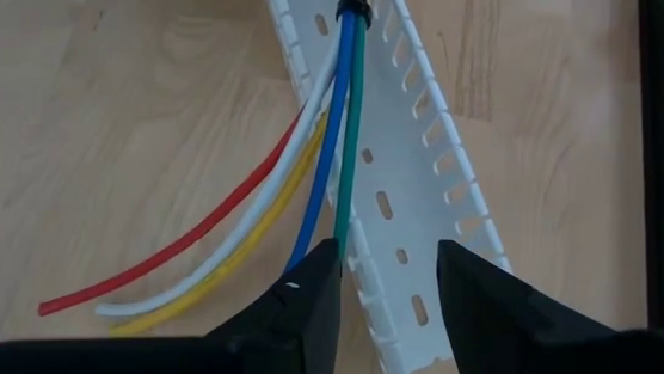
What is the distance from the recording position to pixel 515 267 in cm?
18.4

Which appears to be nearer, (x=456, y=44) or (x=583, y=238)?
(x=583, y=238)

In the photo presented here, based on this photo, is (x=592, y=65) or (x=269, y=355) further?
(x=592, y=65)

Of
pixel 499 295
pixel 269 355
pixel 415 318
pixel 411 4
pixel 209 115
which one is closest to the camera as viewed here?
pixel 269 355

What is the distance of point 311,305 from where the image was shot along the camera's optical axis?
6.7 cm

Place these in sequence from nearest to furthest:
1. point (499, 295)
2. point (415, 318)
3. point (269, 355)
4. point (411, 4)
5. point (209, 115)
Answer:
1. point (269, 355)
2. point (499, 295)
3. point (415, 318)
4. point (209, 115)
5. point (411, 4)

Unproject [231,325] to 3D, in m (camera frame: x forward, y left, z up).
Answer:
(0.062, 0.016, -0.022)

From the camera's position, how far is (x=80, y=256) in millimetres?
174

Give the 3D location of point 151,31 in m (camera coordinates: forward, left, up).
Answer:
(0.202, 0.092, 0.080)

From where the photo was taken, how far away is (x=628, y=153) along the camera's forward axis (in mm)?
202

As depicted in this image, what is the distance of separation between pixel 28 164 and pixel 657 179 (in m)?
0.306

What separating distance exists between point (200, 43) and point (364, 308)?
0.506ft

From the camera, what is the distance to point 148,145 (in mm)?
188

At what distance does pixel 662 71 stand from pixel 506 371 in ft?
0.747

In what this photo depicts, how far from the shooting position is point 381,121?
0.188m

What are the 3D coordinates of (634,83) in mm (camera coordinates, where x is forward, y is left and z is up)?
(214, -174, 60)

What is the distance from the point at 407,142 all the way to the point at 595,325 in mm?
134

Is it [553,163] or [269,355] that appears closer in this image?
[269,355]

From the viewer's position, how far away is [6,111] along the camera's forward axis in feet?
0.615

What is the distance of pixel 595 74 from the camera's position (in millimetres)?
214

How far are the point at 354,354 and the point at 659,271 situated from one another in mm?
151

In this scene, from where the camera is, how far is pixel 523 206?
192 mm
